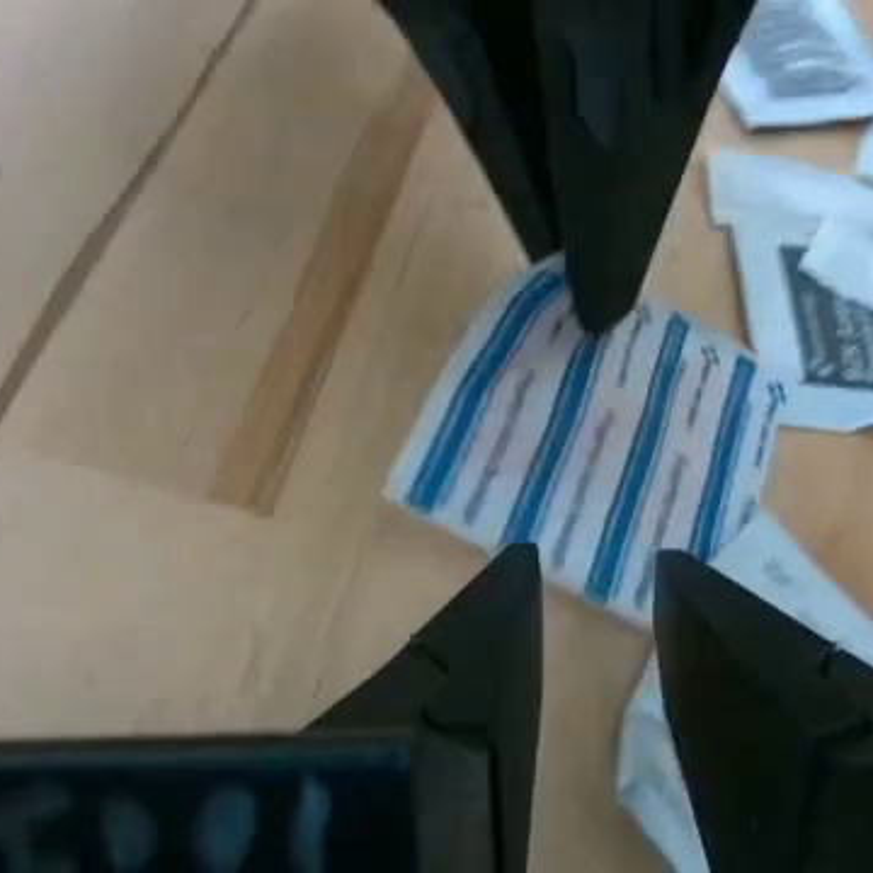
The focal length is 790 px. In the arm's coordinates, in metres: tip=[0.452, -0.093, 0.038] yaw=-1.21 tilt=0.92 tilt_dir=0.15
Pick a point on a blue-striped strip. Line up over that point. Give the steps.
Blue-striped strip: pixel (609, 558)
Where the gripper would land: (565, 622)
Error right in the picture: about 0.007 m
Error up in the picture: about 0.011 m
Picture right, in the arm's axes = (cos(yaw), sin(yaw)) = (cos(-1.21), sin(-1.21)) = (0.353, -0.936)
Picture up, in the arm's axes = (-sin(yaw), cos(yaw)) = (0.936, 0.353)
Move = error right * picture right + error up * picture up = 0.007 * (0.353, -0.936) + 0.011 * (0.936, 0.353) = (0.013, -0.003) m
Target = tip + move = (0.452, -0.093) + (0.013, -0.003) = (0.465, -0.096) m
Length of the move = sqrt(0.013^2 + (-0.003)^2) = 0.013 m
Lined up before moving (within 0.02 m)? 0.013 < 0.02, so yes
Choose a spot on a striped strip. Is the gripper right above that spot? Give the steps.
Striped strip: pixel (733, 413)
Where the gripper would land: (565, 622)
Error right in the picture: about 0.033 m
Error up in the picture: about 0.042 m
Picture right, in the arm's axes = (cos(yaw), sin(yaw)) = (cos(-1.21), sin(-1.21)) = (0.353, -0.936)
Picture up, in the arm's axes = (-sin(yaw), cos(yaw)) = (0.936, 0.353)
Move = error right * picture right + error up * picture up = 0.033 * (0.353, -0.936) + 0.042 * (0.936, 0.353) = (0.051, -0.016) m
Target = tip + move = (0.452, -0.093) + (0.051, -0.016) = (0.503, -0.109) m
Length of the move = sqrt(0.051^2 + (-0.016)^2) = 0.053 m
Lined up (within 0.02 m)? 0.053 >= 0.02, so no
